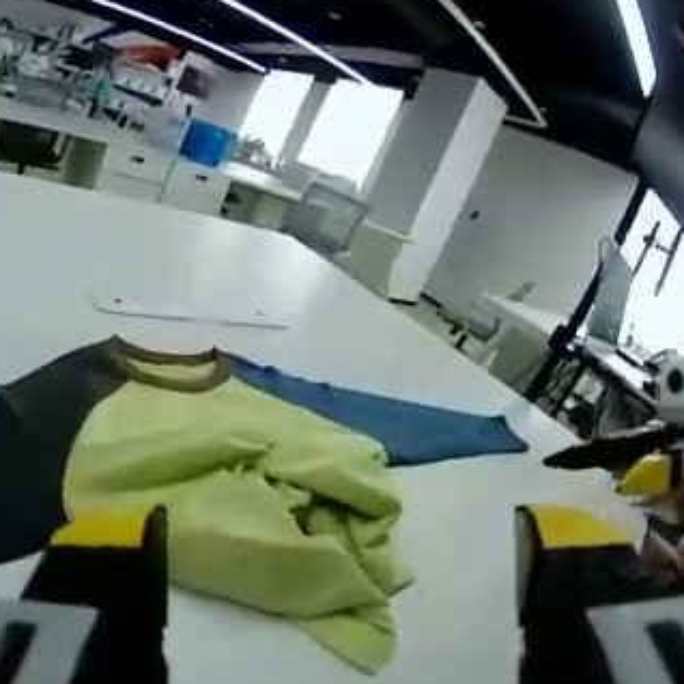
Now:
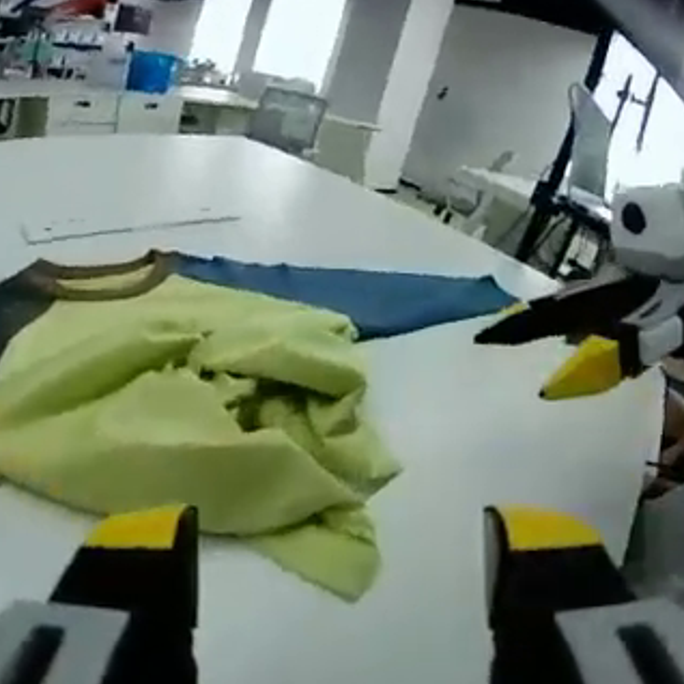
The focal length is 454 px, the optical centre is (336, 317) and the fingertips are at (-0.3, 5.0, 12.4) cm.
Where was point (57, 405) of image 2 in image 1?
[139, 483]
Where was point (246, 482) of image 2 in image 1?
[300, 576]
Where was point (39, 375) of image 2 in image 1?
[125, 452]
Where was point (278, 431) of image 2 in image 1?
[329, 538]
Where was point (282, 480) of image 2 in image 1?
[329, 578]
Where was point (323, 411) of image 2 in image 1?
[363, 527]
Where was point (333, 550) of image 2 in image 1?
[360, 635]
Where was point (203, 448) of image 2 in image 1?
[267, 543]
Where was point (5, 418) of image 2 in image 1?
[90, 484]
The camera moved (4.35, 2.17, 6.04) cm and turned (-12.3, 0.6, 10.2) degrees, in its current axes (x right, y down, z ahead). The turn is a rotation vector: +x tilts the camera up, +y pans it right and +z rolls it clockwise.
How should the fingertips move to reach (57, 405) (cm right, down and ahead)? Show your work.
Same point in image 1: (139, 483)
Lens distortion: too large to triangulate
Estimated depth ≈ 21.8 cm
Right of the camera ≈ -15.8 cm
Down from the camera ≈ 5.0 cm
From the fingertips = (right, down, depth) - fingertips = (-15.8, 5.0, 21.8) - (-0.3, 5.0, 12.4) = (-15.5, 0.0, 9.4) cm
Between the fingers? no
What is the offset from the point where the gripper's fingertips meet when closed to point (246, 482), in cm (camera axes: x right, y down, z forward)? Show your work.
Same point in image 1: (300, 576)
Lens distortion: too large to triangulate
Estimated depth ≈ 20.1 cm
Right of the camera ≈ -4.2 cm
Down from the camera ≈ 7.8 cm
From the fingertips = (right, down, depth) - fingertips = (-4.2, 7.8, 20.1) - (-0.3, 5.0, 12.4) = (-3.9, 2.8, 7.7) cm
Between the fingers? no
